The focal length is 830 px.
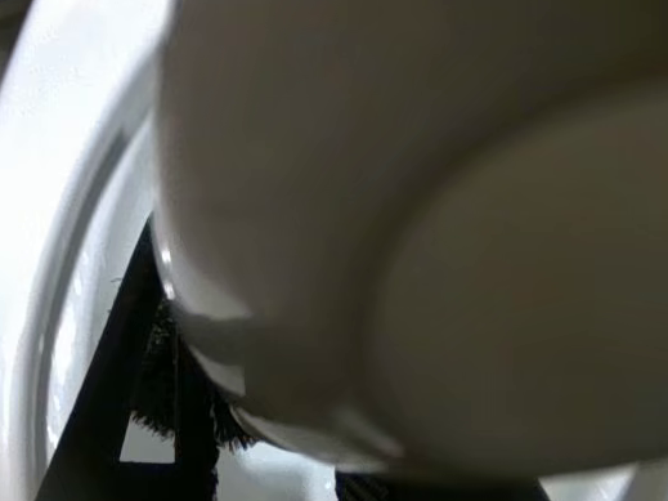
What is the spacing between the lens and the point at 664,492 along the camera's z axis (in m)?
0.378

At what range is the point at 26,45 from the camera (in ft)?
1.104

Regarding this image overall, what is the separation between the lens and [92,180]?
35.8 cm

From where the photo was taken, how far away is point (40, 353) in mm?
331

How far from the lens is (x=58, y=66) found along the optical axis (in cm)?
33.8
